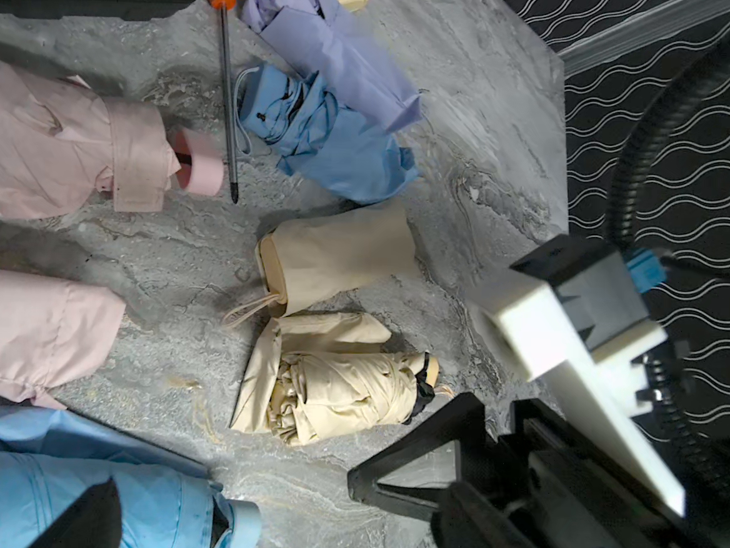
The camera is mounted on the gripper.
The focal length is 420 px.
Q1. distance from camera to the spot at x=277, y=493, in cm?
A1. 34.1

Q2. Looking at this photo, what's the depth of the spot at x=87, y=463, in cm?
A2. 21.3

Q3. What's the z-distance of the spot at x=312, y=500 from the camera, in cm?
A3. 36.6

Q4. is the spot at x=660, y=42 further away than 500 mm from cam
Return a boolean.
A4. True

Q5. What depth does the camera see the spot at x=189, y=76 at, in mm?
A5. 307

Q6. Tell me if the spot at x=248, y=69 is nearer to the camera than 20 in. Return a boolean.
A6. True

